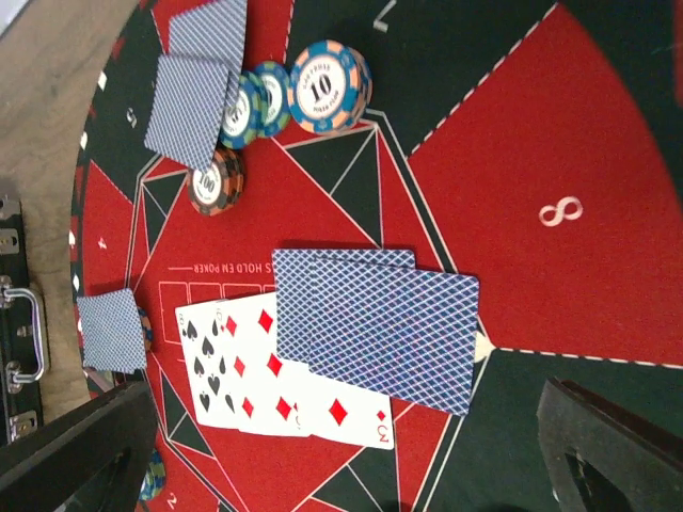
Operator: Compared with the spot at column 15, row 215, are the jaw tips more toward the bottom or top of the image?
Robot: bottom
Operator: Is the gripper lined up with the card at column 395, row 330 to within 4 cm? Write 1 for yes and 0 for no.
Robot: 0
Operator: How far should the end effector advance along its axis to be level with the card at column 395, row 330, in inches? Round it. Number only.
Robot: 4
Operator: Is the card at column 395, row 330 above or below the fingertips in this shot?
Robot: above
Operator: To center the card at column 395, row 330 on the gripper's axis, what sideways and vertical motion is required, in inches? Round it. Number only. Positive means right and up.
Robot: (1, -2)
